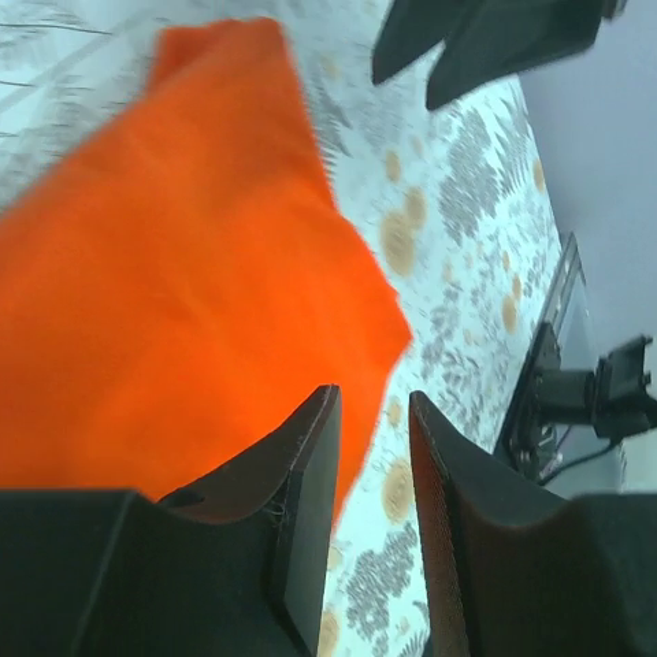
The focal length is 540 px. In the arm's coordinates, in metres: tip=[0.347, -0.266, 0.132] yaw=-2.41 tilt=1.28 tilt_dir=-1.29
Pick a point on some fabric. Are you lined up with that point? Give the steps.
Fabric: at (174, 288)
Going straight down, the gripper lands at: (174, 402)
Gap right in the picture ≈ -0.005 m
Gap up in the picture ≈ 0.042 m
Picture right, in the arm's axes = (cos(yaw), sin(yaw)) = (cos(-2.41), sin(-2.41)) = (-0.744, -0.668)
Picture up, in the arm's axes = (-sin(yaw), cos(yaw)) = (0.668, -0.744)
Move = gap right × picture right + gap up × picture up = -0.005 × (-0.744, -0.668) + 0.042 × (0.668, -0.744) = (0.032, -0.028) m
New position = tip + move = (0.347, -0.266) + (0.032, -0.028) = (0.379, -0.294) m
Length of the move = √(0.032² + (-0.028)²) = 0.043 m
Lined up (within 0.02 m)? 0.043 ≥ 0.02, so no
